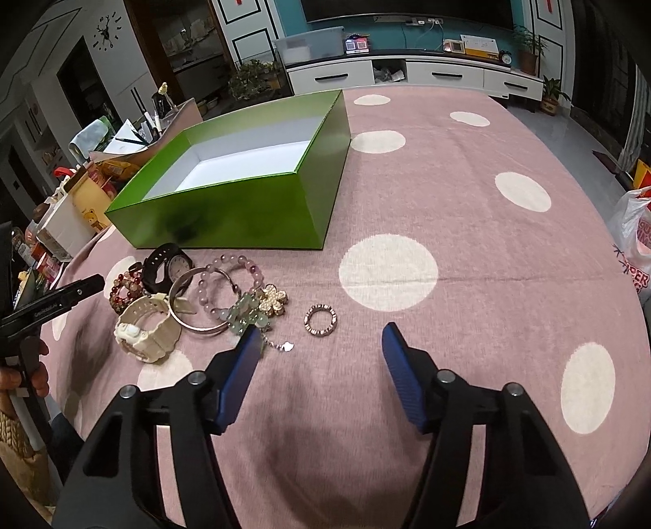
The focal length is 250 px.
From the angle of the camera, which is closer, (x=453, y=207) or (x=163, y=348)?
(x=163, y=348)

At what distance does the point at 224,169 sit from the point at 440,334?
0.343 meters

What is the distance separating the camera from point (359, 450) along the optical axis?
0.359ft

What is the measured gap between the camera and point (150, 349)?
0.495ft

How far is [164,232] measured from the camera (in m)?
0.225

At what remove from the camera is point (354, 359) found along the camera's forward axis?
144 millimetres

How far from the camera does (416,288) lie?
163mm

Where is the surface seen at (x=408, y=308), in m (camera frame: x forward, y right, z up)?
(0.156, 0.057, -0.029)

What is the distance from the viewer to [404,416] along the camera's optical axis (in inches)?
4.57

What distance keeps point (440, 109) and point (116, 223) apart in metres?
0.524

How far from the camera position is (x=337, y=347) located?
0.495ft

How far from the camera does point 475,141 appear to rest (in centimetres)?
26.2

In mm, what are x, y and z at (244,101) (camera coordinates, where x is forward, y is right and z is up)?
(1565, -599, 1254)

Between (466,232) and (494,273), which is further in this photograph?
(466,232)

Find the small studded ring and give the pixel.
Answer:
(320, 320)

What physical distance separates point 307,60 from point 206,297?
6.035 feet

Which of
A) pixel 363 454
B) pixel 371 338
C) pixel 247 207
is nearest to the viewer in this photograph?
pixel 363 454

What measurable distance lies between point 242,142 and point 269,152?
5.6cm
